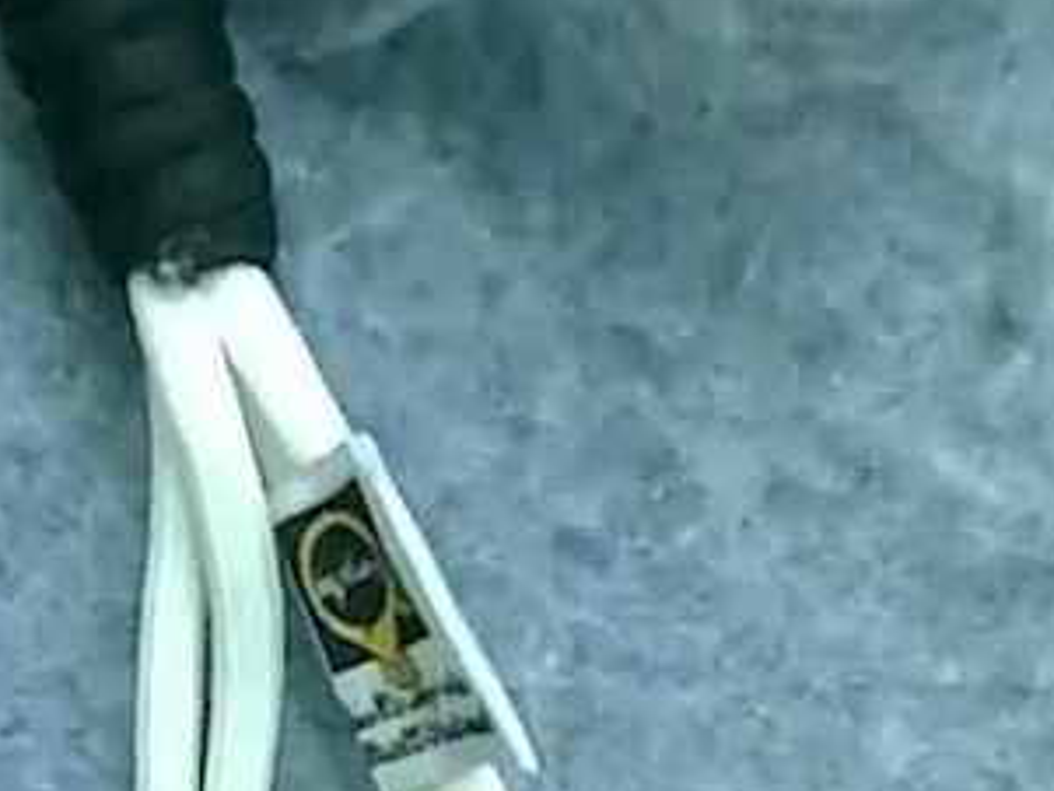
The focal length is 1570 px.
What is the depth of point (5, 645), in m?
0.14
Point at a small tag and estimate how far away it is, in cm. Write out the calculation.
Pixel: (411, 673)
Opposite edges: (308, 471), (458, 771)
Size in the image = √((458 - 308)² + (771 - 471)²) = 335 px
Physical size ≈ 2.7 cm
Depth = focal length · physical size / size in the image = 1570 · 2.7 / 335 = 12.7 cm
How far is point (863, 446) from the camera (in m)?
0.13
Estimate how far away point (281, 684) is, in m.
0.14
